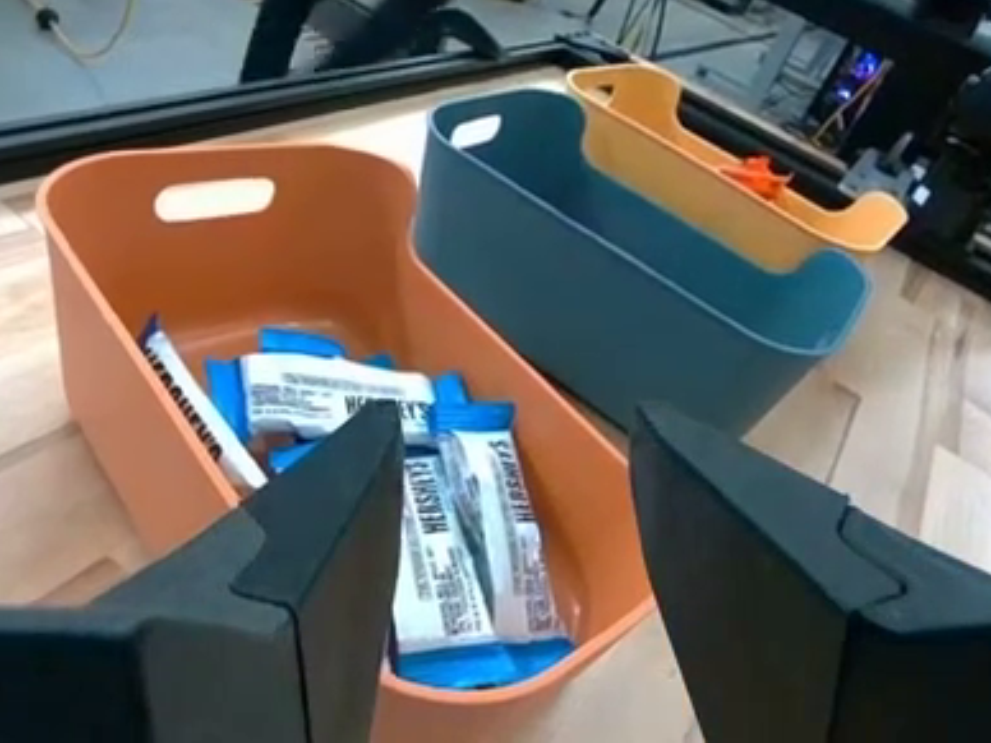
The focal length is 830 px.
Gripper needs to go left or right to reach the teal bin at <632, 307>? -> right
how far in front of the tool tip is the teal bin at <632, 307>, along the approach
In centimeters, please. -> about 21 centimeters
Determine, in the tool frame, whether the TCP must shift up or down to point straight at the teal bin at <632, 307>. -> down
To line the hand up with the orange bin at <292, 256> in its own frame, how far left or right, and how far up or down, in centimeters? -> 7 centimeters left / 4 centimeters down
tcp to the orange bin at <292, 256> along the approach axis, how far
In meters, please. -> about 0.22 meters
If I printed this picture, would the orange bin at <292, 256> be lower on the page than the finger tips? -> no
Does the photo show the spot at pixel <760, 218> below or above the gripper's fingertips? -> above
